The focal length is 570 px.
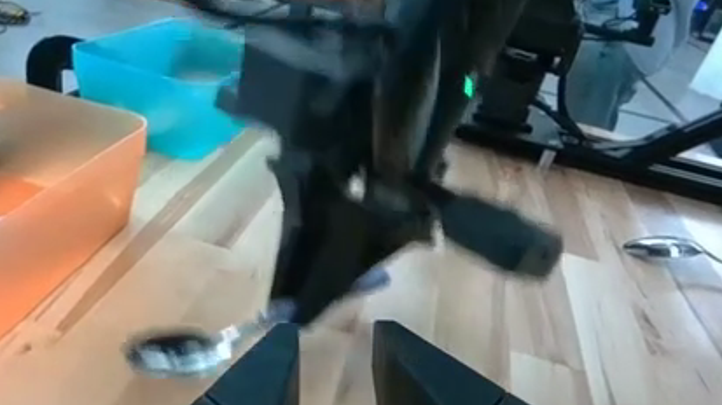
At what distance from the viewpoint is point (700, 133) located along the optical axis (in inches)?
24.09

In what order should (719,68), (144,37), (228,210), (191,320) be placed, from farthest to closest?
(719,68) > (144,37) > (228,210) > (191,320)

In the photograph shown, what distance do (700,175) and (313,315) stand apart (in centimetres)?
52.7

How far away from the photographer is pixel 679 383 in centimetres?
34.4

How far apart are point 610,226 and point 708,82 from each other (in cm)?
422.3

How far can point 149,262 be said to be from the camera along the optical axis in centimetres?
32.4

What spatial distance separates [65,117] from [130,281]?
0.13 m

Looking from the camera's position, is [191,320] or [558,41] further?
[558,41]

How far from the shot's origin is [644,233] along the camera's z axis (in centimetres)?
52.7

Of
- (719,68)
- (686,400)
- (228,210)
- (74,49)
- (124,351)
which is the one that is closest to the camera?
(124,351)

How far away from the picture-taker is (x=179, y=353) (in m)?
0.27

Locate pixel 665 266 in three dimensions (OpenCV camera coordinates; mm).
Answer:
(238, 52, 476)

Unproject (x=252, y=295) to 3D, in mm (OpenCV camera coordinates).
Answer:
(-63, 54, 321)

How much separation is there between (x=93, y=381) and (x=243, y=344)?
7.6 centimetres

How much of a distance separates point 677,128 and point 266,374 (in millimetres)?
640

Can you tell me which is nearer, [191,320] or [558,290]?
[191,320]

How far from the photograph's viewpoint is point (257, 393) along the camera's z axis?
0.232 ft

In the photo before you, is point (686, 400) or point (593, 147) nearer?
point (686, 400)

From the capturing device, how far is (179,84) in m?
0.42

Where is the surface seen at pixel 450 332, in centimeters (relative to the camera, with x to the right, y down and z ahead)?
(5.1, 7.7, 33.5)

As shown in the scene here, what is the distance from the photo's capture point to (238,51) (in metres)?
0.59

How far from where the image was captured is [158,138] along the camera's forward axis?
1.456 ft

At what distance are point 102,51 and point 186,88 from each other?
112 millimetres
